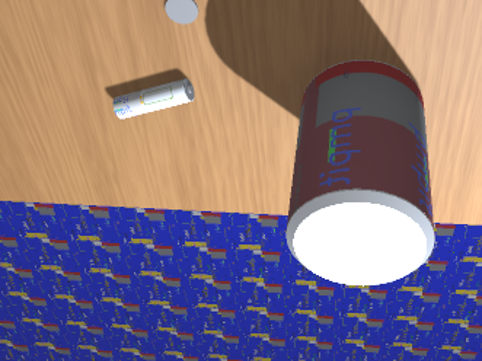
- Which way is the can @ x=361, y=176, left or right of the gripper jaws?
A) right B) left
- A
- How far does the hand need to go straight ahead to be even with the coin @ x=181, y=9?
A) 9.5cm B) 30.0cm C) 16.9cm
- B
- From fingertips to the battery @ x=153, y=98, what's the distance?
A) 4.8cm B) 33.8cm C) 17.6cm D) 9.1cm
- B
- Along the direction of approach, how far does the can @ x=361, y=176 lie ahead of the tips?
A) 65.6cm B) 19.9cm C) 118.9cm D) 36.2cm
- B
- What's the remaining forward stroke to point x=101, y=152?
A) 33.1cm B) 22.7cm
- A
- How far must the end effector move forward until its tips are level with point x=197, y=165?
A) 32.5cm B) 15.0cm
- A
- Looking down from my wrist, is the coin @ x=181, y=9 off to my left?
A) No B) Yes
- B
